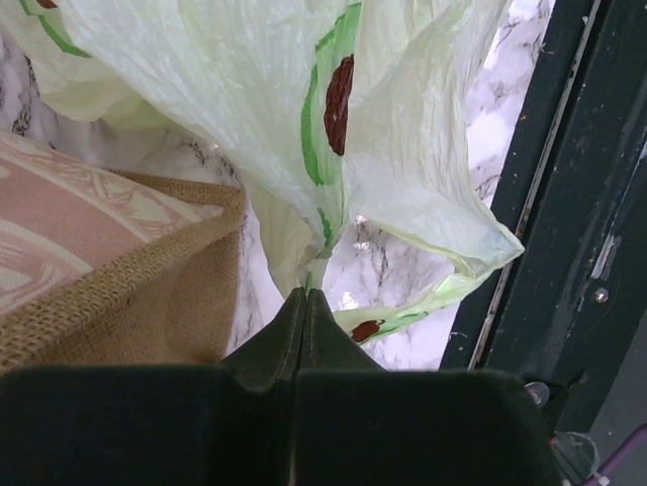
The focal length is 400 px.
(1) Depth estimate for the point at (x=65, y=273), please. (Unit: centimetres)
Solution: 11.2
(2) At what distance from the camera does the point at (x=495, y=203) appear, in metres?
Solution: 0.285
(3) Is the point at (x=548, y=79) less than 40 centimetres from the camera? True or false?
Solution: True.
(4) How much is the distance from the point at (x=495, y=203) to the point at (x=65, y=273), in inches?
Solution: 10.4
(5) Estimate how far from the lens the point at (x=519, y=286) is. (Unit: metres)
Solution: 0.309
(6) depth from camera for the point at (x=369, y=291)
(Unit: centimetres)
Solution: 29.2
